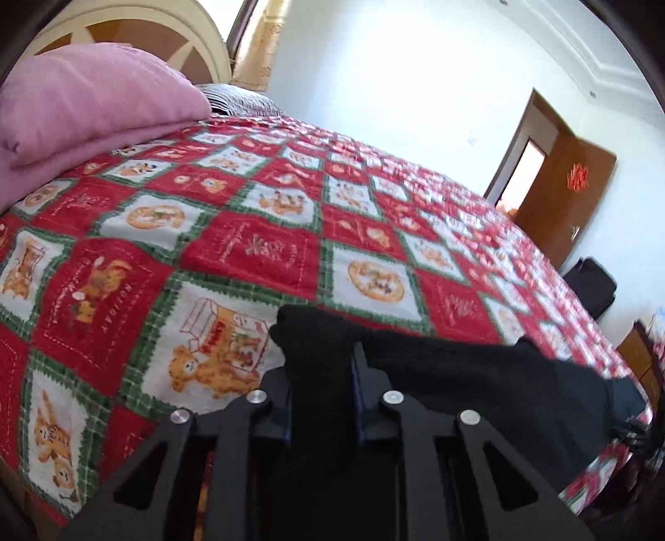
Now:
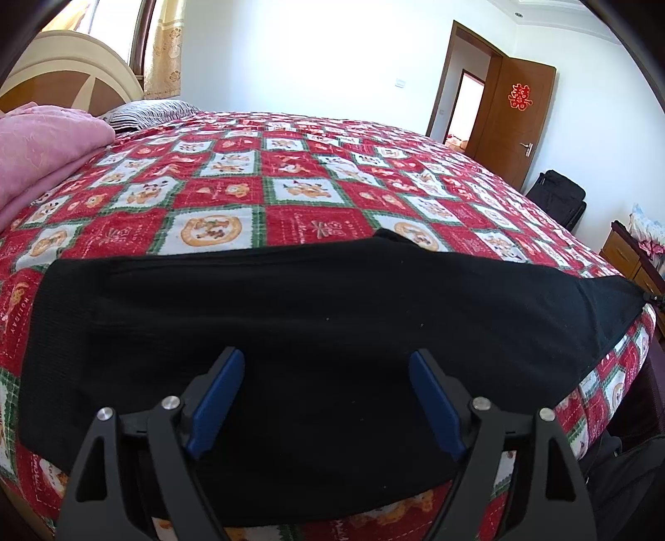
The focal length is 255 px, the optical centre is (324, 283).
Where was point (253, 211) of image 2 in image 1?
[406, 270]
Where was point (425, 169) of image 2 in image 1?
[499, 245]
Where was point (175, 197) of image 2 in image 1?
[321, 222]
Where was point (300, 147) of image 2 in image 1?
[404, 195]
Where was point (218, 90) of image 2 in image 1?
[300, 98]
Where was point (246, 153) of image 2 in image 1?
[359, 187]
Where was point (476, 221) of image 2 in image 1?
[539, 312]
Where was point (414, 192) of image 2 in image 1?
[497, 273]
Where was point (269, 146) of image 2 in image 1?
[377, 186]
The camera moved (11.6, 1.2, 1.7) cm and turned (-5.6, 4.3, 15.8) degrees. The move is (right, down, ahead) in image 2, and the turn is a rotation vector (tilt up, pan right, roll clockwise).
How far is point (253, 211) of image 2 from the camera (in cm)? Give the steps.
Match in image 1: (406, 270)
Lens distortion: small
With the camera's turn undone = (406, 270) rotated by (5.6, -4.3, -15.8) degrees = (377, 226)
Parallax in x = 377 - 253 = 124 px
Pixels from centre = 377 - 324 = 53 px
Depth = (focal length * move right - pixels from centre * move ahead) / parallax = (255 * 11.6 - 53 * 1.7) / 124 = (2958 - 90.1) / 124 = 2867.9 / 124 = 23.1 cm
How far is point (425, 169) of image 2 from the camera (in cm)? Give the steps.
Match in image 1: (499, 245)
Lens distortion: too large to triangulate
Estimated depth ~ 51.6 cm
